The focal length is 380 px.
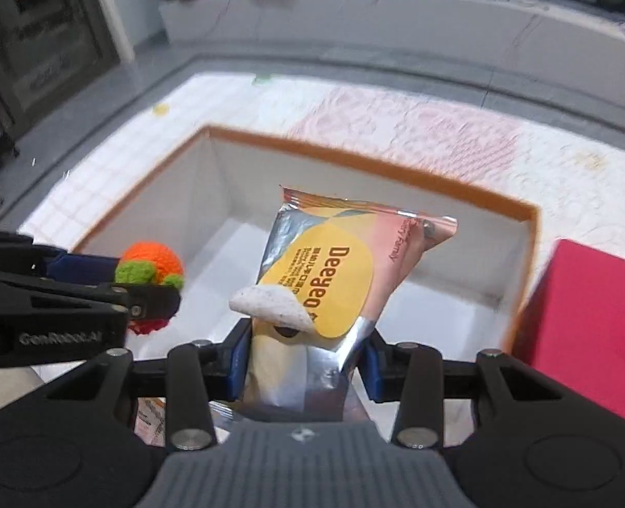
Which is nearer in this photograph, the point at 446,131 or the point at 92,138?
the point at 446,131

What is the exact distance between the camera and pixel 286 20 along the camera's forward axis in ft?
5.72

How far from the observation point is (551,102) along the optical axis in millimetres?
1210

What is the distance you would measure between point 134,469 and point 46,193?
171.8 cm

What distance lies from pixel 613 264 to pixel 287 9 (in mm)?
1976

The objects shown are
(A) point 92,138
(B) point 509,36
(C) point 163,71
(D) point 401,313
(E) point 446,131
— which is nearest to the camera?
(D) point 401,313

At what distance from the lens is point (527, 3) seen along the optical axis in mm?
1184

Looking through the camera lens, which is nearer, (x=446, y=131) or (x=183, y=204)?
(x=183, y=204)

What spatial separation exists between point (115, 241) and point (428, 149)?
37.9cm

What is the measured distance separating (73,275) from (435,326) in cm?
26.8

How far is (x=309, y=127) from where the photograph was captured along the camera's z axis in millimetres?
532

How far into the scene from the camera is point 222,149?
0.35 m

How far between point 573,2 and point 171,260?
1.94m

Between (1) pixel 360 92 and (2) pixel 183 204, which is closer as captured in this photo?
(2) pixel 183 204

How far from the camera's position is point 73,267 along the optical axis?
0.607 feet

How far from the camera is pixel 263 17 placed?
1785mm

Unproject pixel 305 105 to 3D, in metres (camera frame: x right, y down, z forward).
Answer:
(-0.010, -0.232, 0.574)

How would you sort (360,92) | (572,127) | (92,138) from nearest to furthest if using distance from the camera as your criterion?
(360,92)
(572,127)
(92,138)

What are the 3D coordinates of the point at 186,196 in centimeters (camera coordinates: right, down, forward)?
(-11.7, -5.3, 34.3)

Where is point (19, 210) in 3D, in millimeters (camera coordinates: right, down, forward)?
(-1266, -170, 1312)

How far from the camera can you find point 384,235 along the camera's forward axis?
4.88 inches

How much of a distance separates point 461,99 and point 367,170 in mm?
1226

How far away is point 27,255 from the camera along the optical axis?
164 millimetres
